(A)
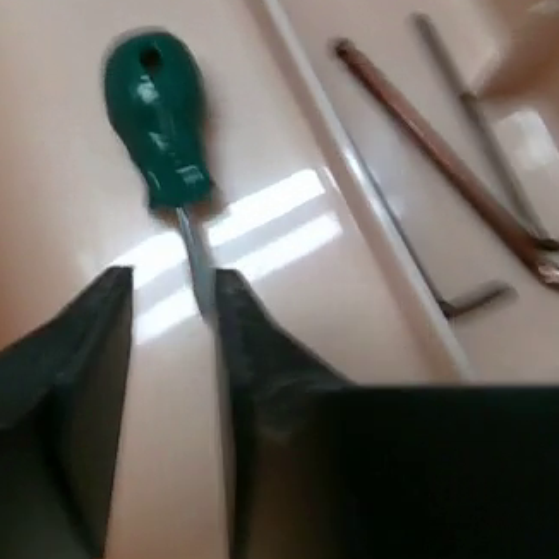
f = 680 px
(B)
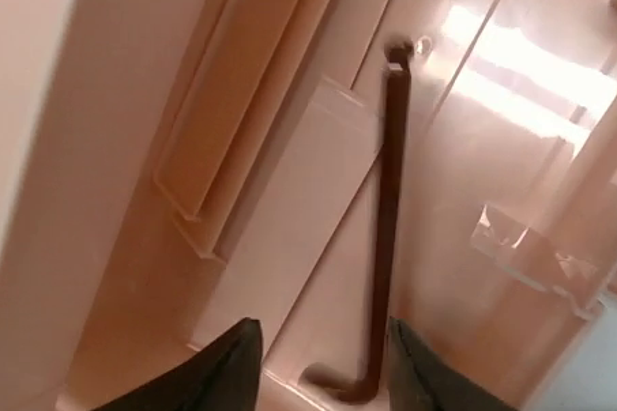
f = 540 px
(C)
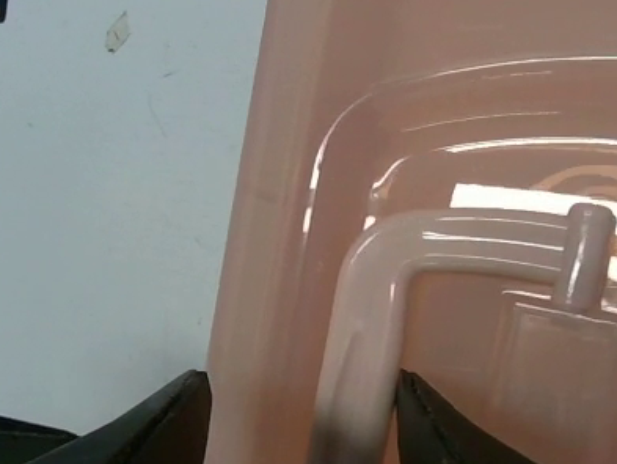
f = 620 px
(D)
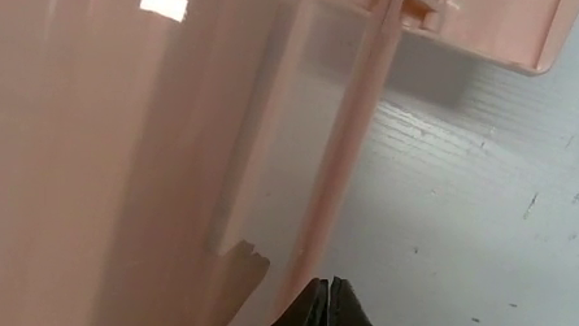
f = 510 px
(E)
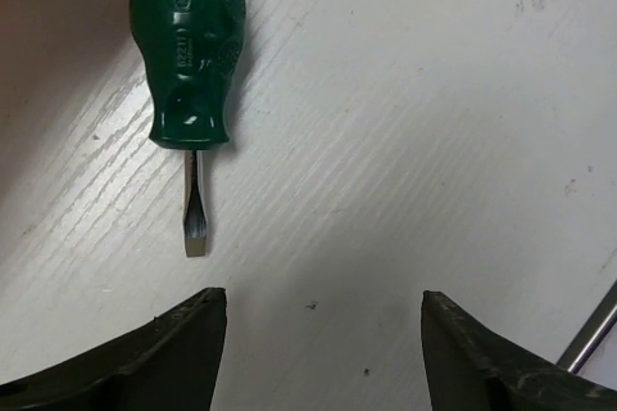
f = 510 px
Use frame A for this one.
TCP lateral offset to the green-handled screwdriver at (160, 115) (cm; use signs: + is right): -0.7
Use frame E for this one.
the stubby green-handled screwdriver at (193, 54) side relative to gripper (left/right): left
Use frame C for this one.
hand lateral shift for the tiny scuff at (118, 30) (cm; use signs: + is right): -16.3
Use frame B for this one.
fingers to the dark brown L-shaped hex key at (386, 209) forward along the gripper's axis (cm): 10.9
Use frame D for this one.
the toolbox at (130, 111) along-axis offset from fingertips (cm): 13.2
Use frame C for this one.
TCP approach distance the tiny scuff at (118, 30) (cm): 40.0
